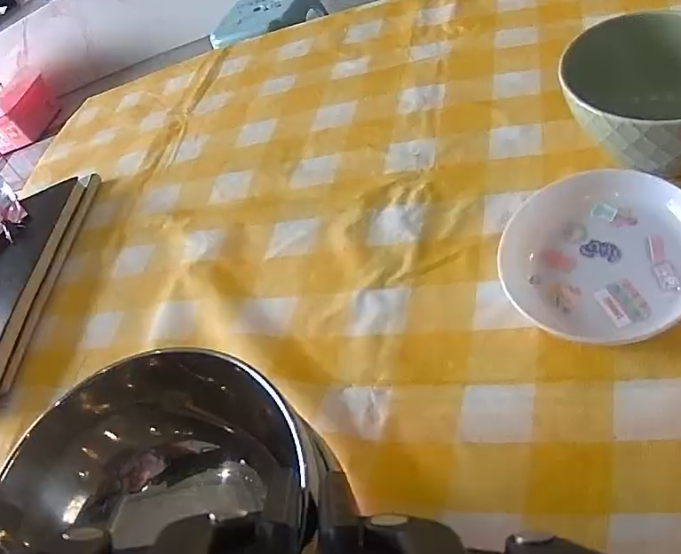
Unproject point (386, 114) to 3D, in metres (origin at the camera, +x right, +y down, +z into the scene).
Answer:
(0.029, -0.102, 0.407)

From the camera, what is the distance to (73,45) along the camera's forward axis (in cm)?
172.9

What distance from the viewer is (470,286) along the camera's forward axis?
0.30 meters

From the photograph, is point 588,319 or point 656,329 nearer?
point 656,329

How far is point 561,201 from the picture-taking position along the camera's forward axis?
11.52 inches

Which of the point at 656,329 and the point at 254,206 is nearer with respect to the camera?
the point at 656,329

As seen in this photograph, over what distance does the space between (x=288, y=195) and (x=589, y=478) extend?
242 millimetres

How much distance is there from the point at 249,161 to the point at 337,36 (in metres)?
0.14

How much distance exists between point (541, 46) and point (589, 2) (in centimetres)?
6.4

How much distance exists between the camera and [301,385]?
0.30 metres

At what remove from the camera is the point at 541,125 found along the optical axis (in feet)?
1.14

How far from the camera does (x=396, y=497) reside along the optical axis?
0.24m

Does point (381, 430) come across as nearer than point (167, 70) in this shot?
Yes

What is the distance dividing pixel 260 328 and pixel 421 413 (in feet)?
0.33

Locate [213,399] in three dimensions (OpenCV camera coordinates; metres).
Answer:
(-0.033, 0.032, 0.172)

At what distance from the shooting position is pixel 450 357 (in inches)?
10.84

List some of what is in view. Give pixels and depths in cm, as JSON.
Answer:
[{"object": "green bowl", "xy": [659, 95], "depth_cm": 30.3}, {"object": "small white sticker dish", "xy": [610, 255], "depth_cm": 27.1}]

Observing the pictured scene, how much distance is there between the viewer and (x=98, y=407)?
7.14 inches
